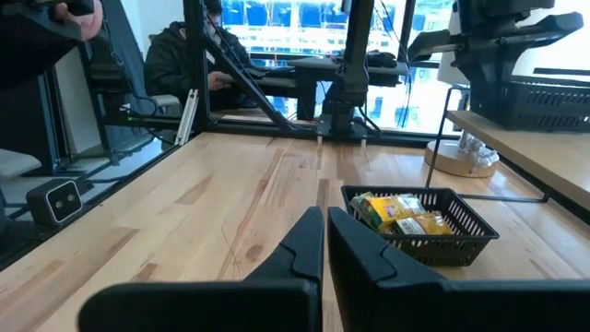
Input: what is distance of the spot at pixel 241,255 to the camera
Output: 13.7 in
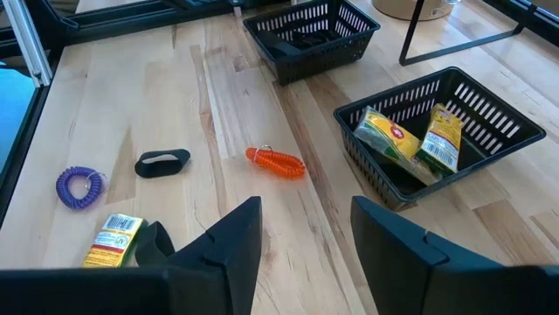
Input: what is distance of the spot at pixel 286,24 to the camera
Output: 16.6 in
